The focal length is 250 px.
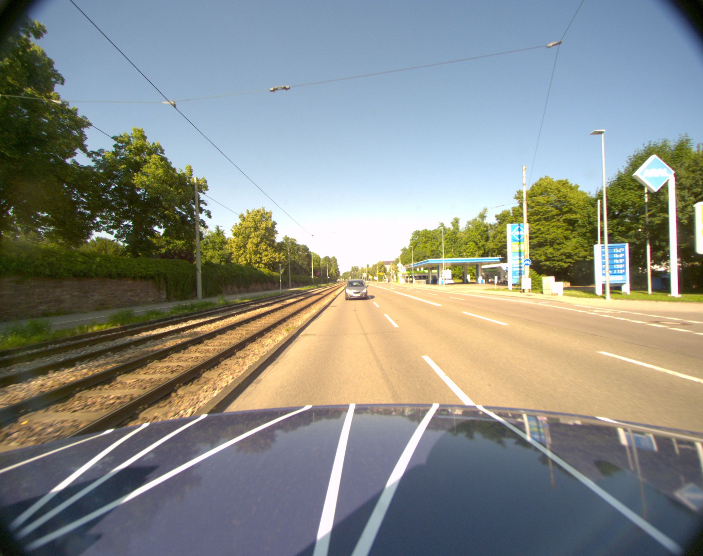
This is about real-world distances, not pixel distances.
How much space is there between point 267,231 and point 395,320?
41.3 m

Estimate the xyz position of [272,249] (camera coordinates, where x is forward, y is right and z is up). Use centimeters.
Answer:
(4595, -1504, 590)

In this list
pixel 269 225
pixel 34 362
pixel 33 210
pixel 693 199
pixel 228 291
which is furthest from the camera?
pixel 269 225

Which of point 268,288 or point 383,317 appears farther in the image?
point 268,288

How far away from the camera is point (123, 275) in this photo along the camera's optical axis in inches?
563

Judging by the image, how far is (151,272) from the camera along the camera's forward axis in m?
16.2

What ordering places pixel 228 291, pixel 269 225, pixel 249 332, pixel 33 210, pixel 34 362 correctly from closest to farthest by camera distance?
pixel 34 362 < pixel 249 332 < pixel 33 210 < pixel 228 291 < pixel 269 225

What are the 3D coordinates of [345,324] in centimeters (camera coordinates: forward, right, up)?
(928, -29, -165)

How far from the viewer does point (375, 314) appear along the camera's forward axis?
39.5 feet

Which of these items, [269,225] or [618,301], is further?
[269,225]

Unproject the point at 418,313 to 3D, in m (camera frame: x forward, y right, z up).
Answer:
(11.94, 3.15, -1.58)

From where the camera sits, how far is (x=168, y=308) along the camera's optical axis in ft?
49.1

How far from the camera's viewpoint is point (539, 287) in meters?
22.8

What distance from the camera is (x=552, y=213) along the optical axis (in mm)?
33504

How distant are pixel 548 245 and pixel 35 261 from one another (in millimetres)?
46230

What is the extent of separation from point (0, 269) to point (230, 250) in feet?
124

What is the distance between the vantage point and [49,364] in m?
5.78

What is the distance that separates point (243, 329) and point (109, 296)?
10696mm

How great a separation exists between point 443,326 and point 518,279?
2171 cm

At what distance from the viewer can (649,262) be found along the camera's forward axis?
16985mm

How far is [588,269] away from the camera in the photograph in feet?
131

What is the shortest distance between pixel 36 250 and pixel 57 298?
7.39 ft
